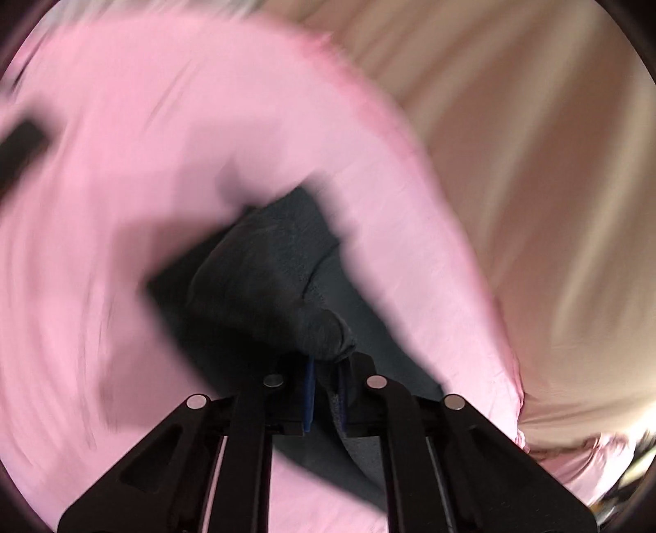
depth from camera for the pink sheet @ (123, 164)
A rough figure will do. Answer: about 0.14 m
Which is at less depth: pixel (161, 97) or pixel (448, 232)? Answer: pixel (161, 97)
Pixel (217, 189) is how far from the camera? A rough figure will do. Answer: about 0.20 m
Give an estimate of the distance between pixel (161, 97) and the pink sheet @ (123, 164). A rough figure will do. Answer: about 0.10 m
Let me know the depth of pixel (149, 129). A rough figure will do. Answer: about 0.16 m
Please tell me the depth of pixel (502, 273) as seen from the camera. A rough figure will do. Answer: about 0.39 m
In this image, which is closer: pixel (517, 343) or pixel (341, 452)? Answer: pixel (341, 452)
